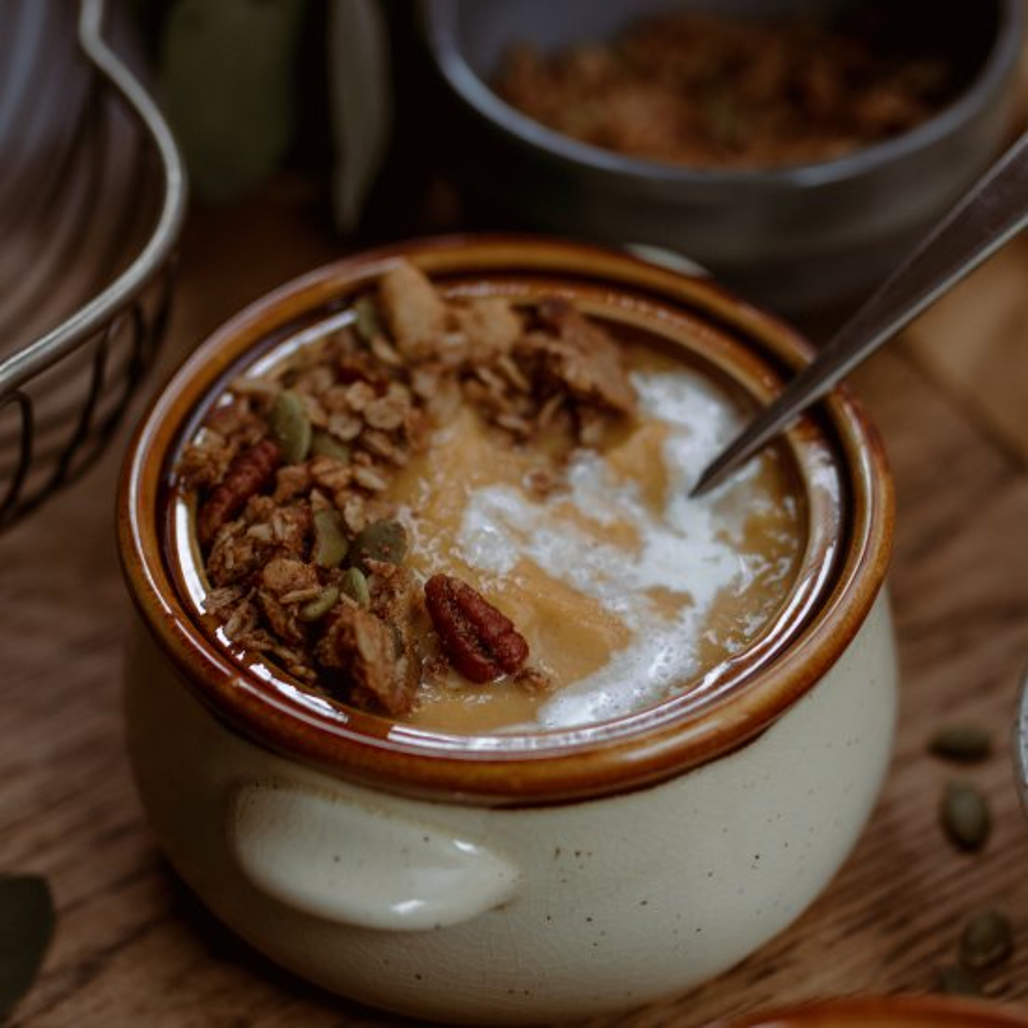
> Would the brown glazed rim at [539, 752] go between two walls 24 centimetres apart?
yes
